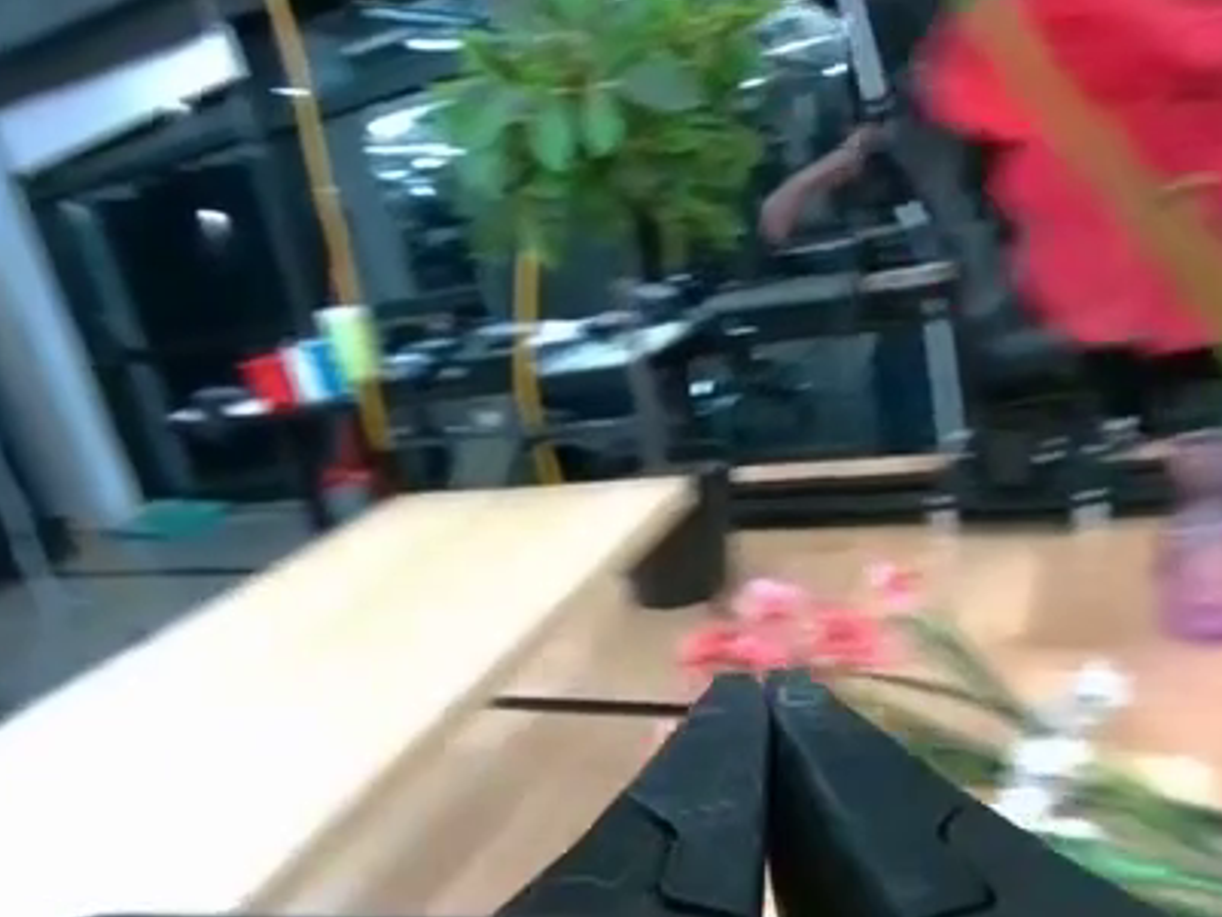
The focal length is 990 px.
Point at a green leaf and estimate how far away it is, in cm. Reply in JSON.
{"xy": [656, 83], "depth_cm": 55.2}
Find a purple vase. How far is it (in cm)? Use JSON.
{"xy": [1211, 559], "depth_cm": 52.5}
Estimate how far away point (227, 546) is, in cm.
417.6
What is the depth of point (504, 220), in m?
0.597
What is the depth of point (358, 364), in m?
2.569
